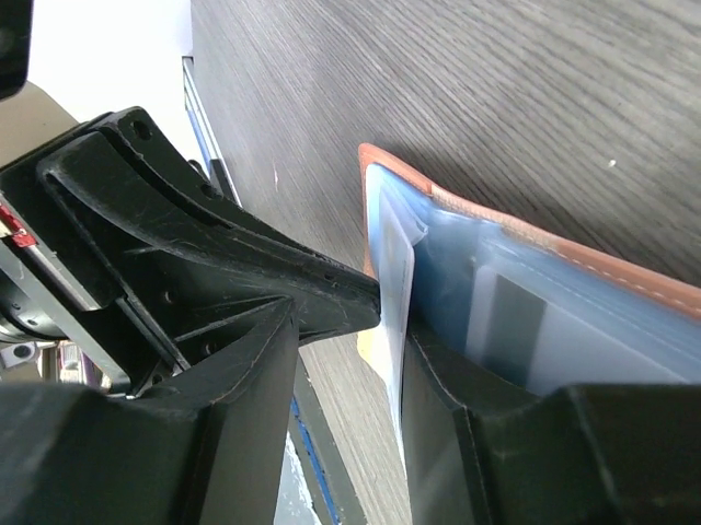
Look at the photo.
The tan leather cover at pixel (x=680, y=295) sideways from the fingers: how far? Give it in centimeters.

Right by 6.4cm.

